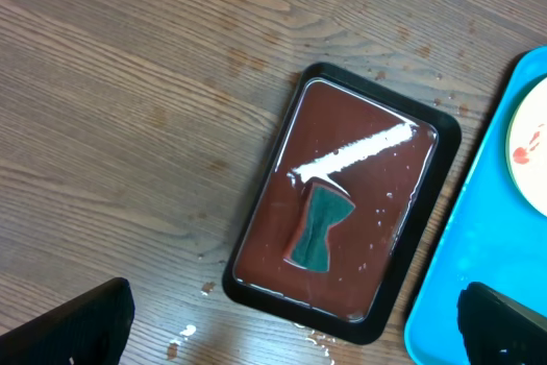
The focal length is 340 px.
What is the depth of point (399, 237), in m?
0.40
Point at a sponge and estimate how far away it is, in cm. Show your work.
Pixel: (329, 207)
Endpoints: (305, 268), (335, 189)
Span in the image = sqrt((335 - 305)^2 + (268 - 189)^2) = 85 px
Real span ≈ 9.9 cm
Depth = focal length * real span / span in the image = 340 * 9.9 / 85 = 39.6 cm
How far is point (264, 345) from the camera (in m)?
0.40
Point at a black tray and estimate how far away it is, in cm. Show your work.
Pixel: (359, 333)
Endpoints: (295, 321), (388, 89)
Span in the image = sqrt((388 - 295)^2 + (321 - 89)^2) = 250 px
Real span ≈ 28.6 cm
Depth = focal length * real span / span in the image = 340 * 28.6 / 250 = 38.9 cm
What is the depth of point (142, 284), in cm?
38.7
